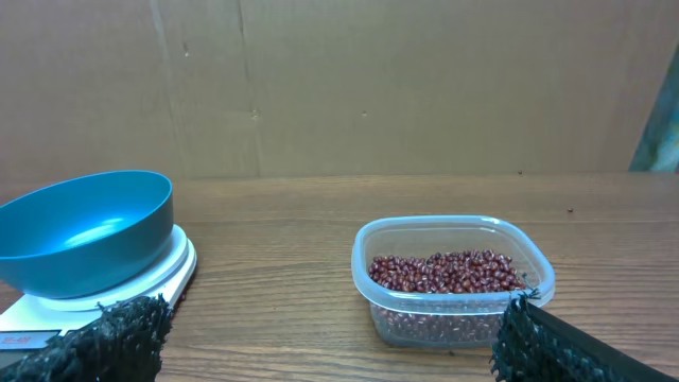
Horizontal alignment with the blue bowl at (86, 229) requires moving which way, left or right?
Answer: Left.
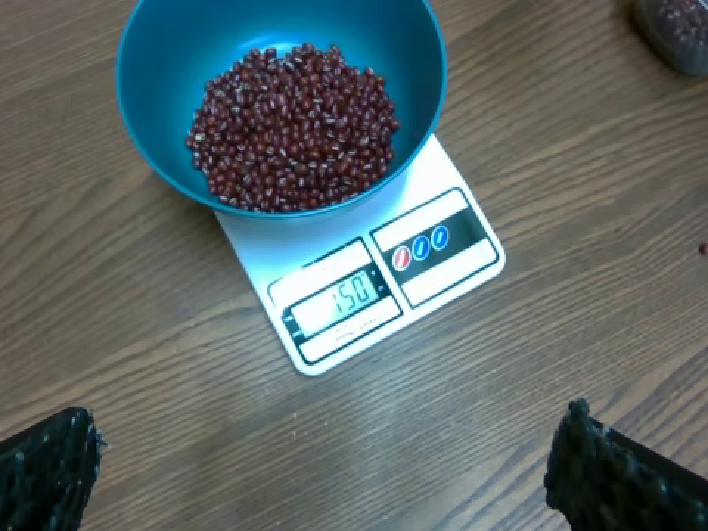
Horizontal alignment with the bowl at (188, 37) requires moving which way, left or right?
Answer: Left.
